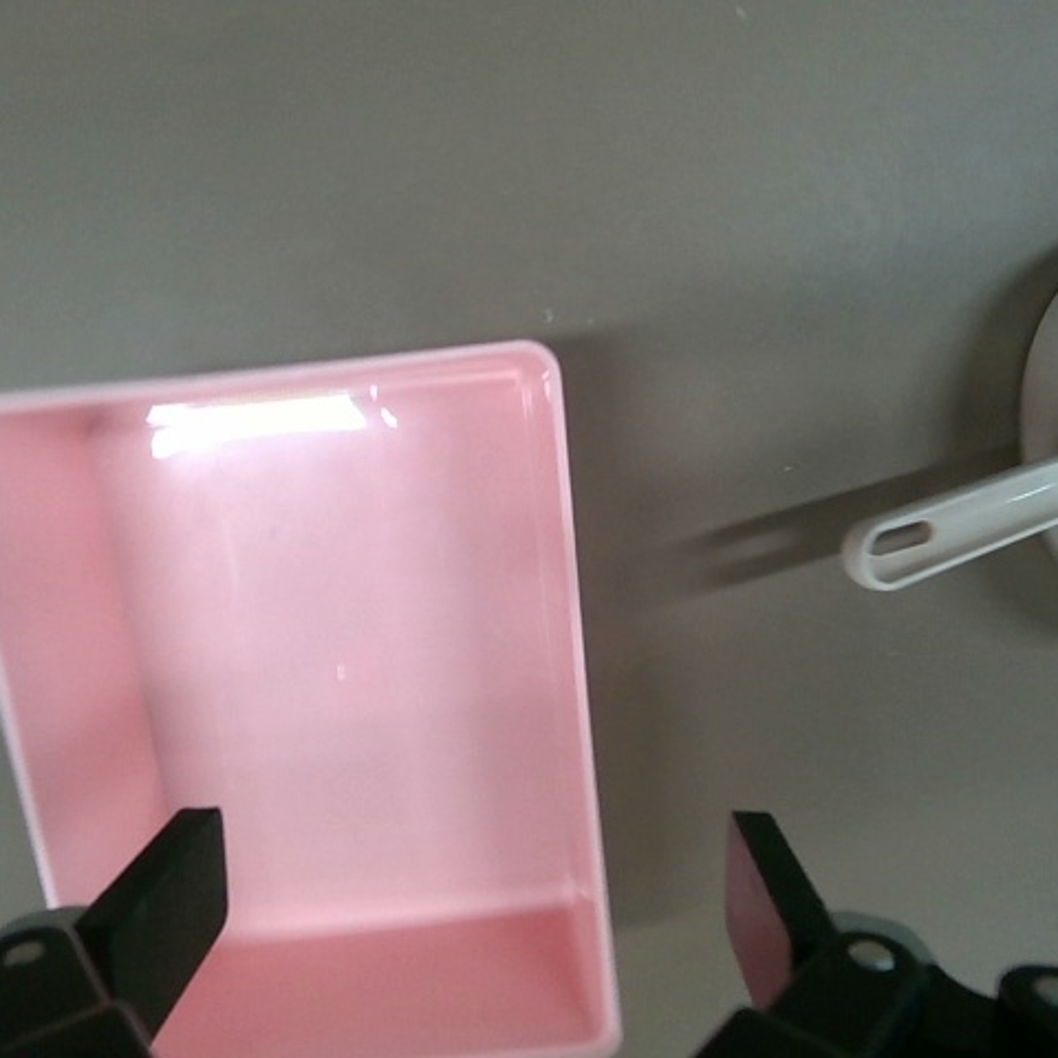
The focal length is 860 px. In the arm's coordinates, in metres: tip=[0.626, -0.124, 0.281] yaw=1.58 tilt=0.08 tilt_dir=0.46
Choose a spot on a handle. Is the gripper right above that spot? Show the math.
Handle: pixel (926, 538)
Going straight down, the gripper lands at: (489, 570)
Gap right in the image ≈ 0.193 m
Gap up in the image ≈ 0.024 m
Image right, in the arm's axes = (cos(yaw), sin(yaw)) = (cos(1.58), sin(1.58)) = (-0.009, 1.000)
Image up, in the arm's axes = (-sin(yaw), cos(yaw)) = (-1.000, -0.009)
Move = gap right × image right + gap up × image up = 0.193 × (-0.009, 1.000) + 0.024 × (-1.000, -0.009) = (-0.026, 0.193) m
Target = tip + move = (0.626, -0.124) + (-0.026, 0.193) = (0.600, 0.069) m
Length of the move = √((-0.026)² + 0.193²) = 0.195 m
Lined up (within 0.02 m)? 0.195 ≥ 0.02, so no
